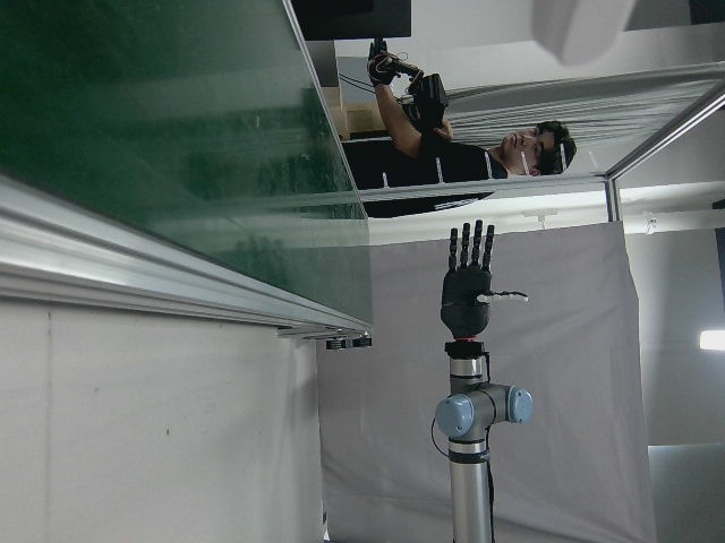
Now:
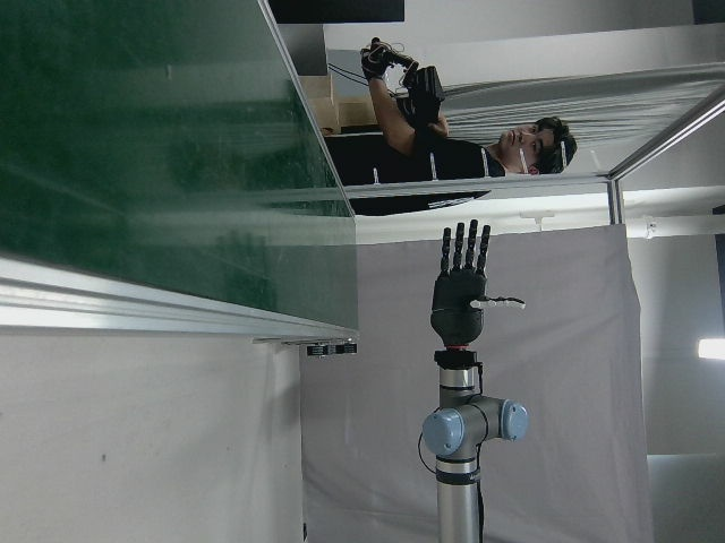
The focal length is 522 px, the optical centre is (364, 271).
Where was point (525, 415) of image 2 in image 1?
[530, 400]
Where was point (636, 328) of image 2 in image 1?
[634, 320]
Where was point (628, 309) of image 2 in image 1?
[626, 302]
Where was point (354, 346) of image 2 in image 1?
[369, 340]
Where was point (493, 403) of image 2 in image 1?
[500, 390]
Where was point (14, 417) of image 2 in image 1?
[106, 394]
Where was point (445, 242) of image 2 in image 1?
[452, 241]
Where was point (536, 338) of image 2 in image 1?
[540, 331]
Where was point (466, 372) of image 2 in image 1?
[474, 362]
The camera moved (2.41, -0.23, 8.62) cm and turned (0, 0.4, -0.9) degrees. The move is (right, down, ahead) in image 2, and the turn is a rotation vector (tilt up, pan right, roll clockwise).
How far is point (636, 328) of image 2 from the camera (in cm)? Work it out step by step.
Same point in image 1: (634, 320)
Lens distortion: small
Corrected for the turn = (634, 320) rotated by (0, -0.4, 0.9) degrees = (629, 324)
Parallax in x = 629 - 636 = -7 px, too small to triangulate
Depth: about 142.4 cm
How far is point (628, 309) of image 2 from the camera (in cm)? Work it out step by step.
Same point in image 1: (626, 302)
Lens distortion: small
Corrected for the turn = (626, 302) rotated by (0, -0.4, 0.9) degrees = (621, 306)
Parallax in x = 621 - 628 = -7 px, too small to triangulate
Depth: about 143.3 cm
